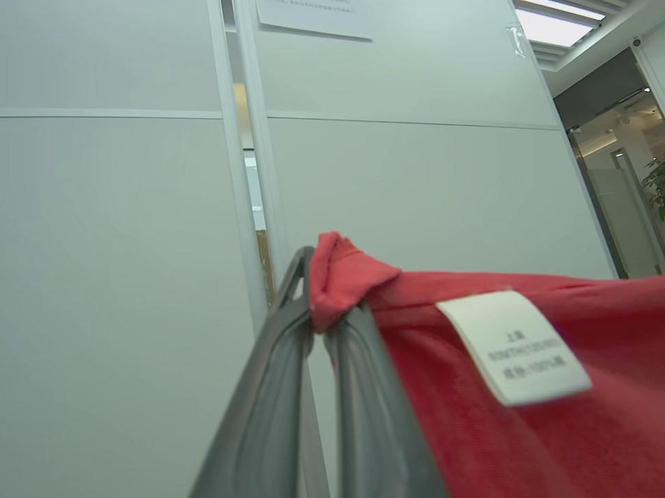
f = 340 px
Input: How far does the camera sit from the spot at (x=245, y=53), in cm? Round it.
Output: 74
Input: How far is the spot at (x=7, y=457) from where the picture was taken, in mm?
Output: 439
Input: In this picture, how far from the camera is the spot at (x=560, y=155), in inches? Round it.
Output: 40
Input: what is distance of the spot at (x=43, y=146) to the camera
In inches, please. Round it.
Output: 22
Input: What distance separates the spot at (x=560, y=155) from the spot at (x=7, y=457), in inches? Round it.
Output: 55
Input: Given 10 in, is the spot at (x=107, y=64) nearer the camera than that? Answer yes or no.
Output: No.
